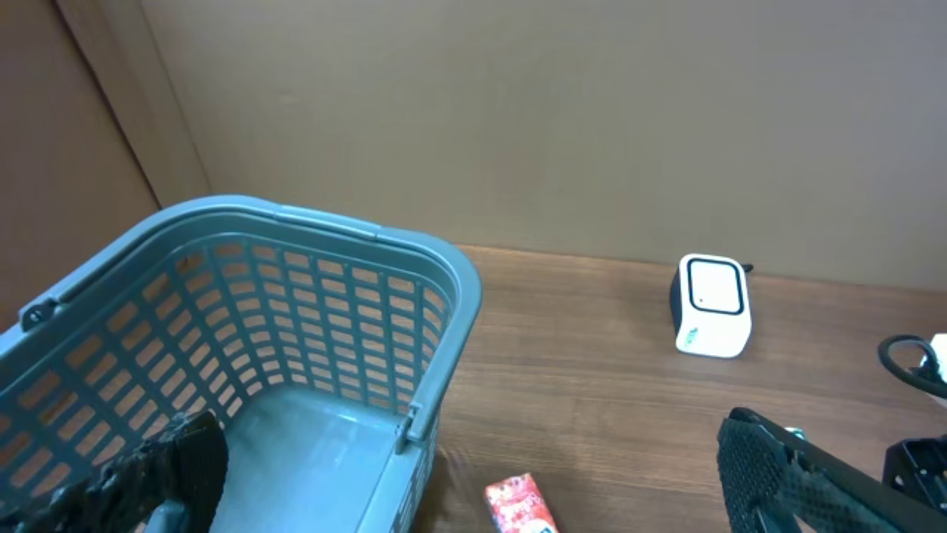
To center on the blue-grey lattice basket located at (443, 296), the arm must translate left.
The alignment correction needed for the small red carton located at (517, 502) in the end effector's frame is 4.3 cm right and 35.4 cm down.
Relative to the camera, the blue-grey lattice basket located at (443, 296) sits at a depth of 36.7 cm.
Along the gripper's pointing direction, the small red carton located at (517, 502) lies ahead of the fingertips by 25.9 cm.
